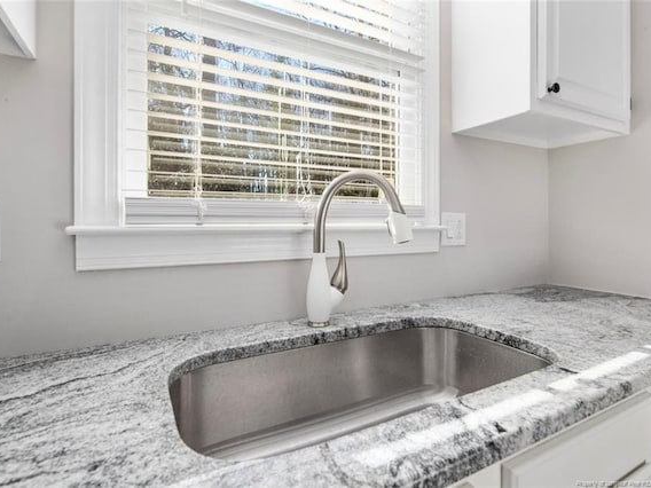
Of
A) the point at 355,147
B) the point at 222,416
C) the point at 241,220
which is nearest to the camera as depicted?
the point at 222,416

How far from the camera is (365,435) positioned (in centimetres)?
42

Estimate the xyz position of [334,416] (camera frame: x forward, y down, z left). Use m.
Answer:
(0.88, 0.43, -0.02)

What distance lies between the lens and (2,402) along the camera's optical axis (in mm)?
531

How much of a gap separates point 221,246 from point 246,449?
18.1 inches

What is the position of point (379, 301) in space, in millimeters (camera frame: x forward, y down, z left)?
(1127, 183, -173)

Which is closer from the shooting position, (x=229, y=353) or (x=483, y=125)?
(x=229, y=353)

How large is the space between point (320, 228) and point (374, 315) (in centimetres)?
32

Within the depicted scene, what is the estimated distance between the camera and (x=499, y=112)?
3.59 feet

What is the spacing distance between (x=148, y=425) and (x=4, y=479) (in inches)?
5.4

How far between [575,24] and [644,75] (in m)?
0.42

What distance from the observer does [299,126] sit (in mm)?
1034

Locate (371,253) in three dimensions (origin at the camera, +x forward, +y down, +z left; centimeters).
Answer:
(110, 3, -14)

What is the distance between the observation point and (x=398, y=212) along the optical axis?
865 mm

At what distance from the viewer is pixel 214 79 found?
922 millimetres

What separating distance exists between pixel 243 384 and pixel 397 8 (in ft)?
4.01

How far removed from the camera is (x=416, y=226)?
1.17 m

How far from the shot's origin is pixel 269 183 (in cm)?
100

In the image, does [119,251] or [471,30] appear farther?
[471,30]

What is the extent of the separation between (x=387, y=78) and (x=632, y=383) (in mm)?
1016

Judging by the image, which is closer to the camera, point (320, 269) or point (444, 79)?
point (320, 269)

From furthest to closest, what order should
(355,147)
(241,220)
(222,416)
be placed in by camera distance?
(355,147) → (241,220) → (222,416)

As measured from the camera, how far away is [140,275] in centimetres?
82
